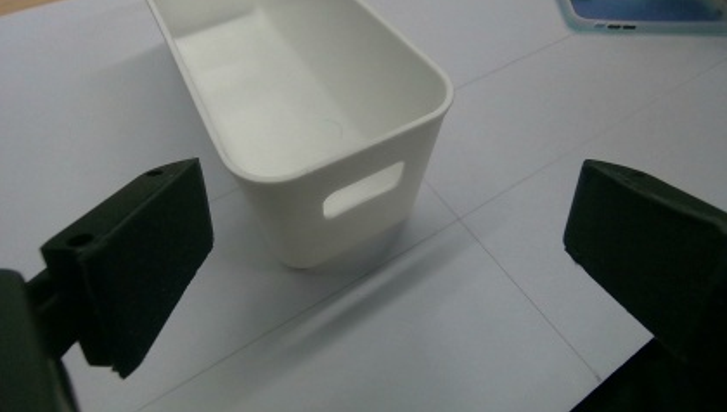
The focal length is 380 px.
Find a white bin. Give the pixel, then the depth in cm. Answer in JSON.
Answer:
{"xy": [283, 213], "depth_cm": 14.8}

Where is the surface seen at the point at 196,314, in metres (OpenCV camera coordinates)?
(-0.088, 0.057, 0.198)

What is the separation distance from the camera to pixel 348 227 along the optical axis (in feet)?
0.62

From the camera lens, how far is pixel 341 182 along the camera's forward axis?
14.8 cm

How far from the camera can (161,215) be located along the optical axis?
0.242 feet

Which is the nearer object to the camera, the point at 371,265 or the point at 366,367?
the point at 366,367

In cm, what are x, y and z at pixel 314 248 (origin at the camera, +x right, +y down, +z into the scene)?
(-2.4, 2.1, 18.6)

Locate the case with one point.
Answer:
[646, 11]

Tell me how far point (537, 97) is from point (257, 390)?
27.4 cm

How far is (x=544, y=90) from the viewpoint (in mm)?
292

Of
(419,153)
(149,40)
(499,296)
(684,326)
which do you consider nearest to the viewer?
(684,326)

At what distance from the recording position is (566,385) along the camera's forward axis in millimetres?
180

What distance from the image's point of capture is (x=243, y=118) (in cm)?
27.2

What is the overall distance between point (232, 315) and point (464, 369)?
0.12 meters

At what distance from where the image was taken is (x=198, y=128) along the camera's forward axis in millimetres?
270

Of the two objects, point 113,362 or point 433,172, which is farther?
point 433,172

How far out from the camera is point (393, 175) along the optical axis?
0.19m

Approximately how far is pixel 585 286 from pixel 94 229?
226 mm

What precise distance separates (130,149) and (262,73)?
11.2 centimetres
